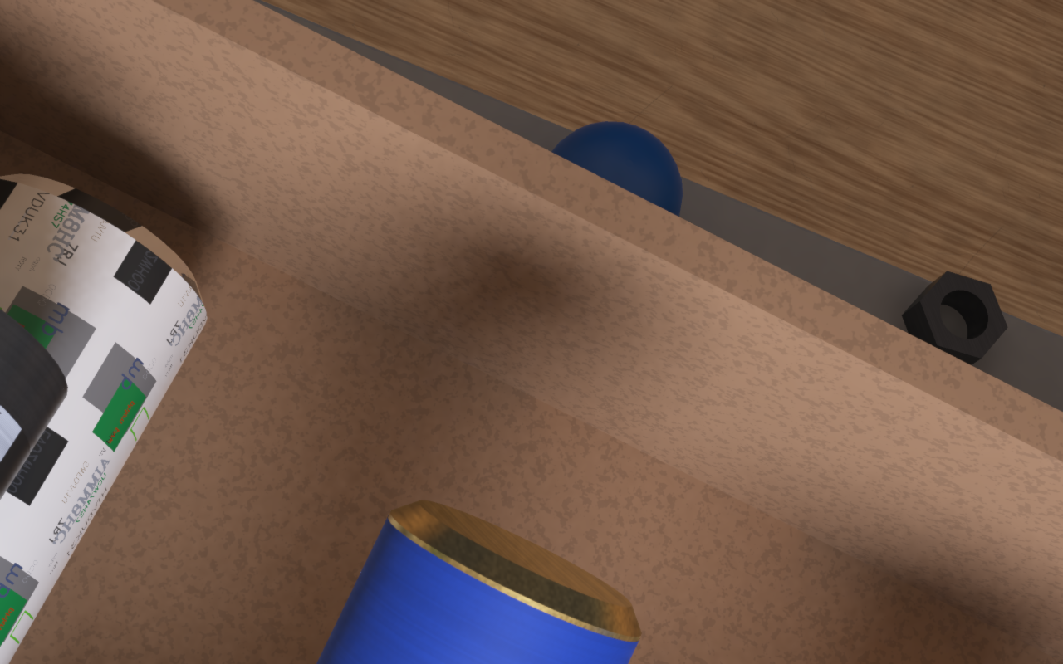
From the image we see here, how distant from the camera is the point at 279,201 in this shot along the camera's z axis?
396mm

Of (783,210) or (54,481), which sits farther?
(783,210)

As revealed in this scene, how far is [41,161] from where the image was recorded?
435mm

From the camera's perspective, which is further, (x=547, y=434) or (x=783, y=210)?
(x=783, y=210)

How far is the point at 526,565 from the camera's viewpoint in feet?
0.887

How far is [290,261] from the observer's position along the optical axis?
1.412ft

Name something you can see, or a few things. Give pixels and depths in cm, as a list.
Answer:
- nut (968, 305): 48.0 cm

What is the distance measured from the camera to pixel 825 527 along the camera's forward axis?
437 mm

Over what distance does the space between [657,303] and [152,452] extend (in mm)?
151

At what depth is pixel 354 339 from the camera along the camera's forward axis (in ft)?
1.436

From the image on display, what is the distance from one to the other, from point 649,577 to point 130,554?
144 mm

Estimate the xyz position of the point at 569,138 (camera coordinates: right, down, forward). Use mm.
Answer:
(11, -56, 441)

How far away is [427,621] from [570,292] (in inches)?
4.93

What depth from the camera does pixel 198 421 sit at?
1.380 feet

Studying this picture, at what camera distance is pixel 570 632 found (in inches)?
10.41

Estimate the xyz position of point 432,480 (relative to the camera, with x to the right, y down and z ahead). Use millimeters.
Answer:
(-28, 42, 429)

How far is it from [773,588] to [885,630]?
36 millimetres

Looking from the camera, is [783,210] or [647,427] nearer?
[647,427]
